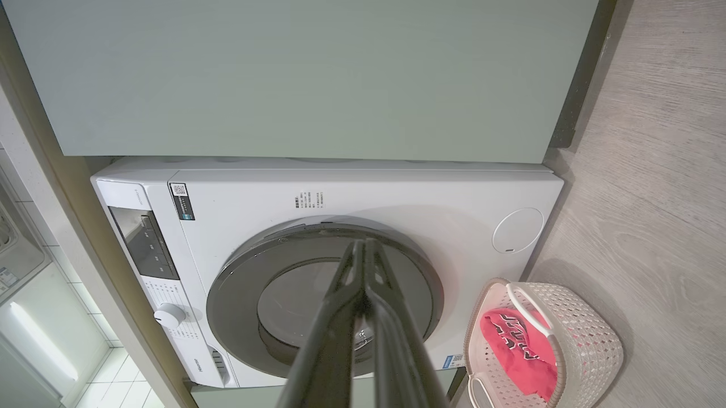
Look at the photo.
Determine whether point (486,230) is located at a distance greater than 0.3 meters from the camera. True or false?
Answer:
true
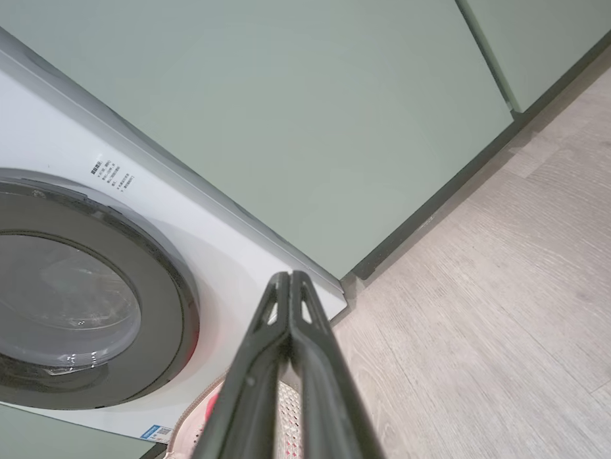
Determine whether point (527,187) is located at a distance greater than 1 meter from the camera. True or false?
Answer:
false
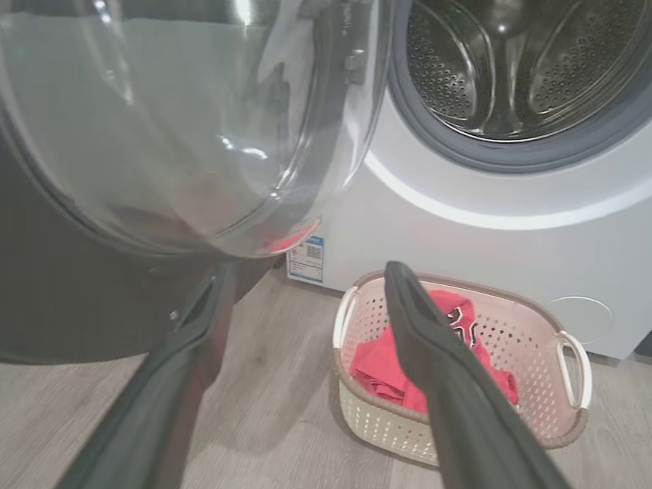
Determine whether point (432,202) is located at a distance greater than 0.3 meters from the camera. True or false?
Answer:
true
